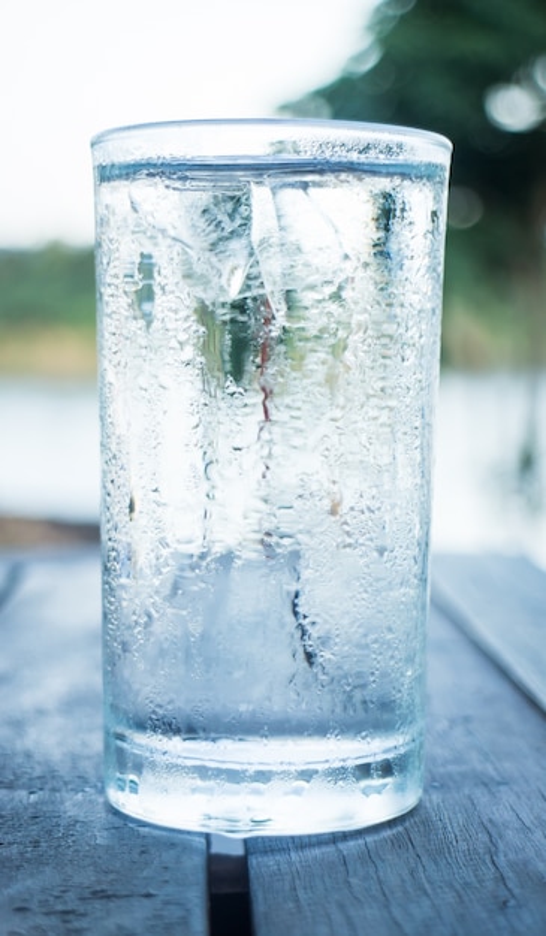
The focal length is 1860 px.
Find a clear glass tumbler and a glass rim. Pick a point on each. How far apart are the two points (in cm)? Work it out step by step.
Clear glass tumbler: pixel (267, 467), depth ≈ 36.0 cm
Glass rim: pixel (271, 135), depth ≈ 35.5 cm
Offset across the image ≈ 6.3 cm
Depth offset = 36.0 - 35.5 = 0.5 cm
Straight-line distance = √(offset across the image² + depth offset²) = √(6.3² + 0.5²) = 6.3 cm
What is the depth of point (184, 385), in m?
0.36
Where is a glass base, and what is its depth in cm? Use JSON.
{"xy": [261, 784], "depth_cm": 36.2}
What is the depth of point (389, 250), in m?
0.37
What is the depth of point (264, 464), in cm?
36.0
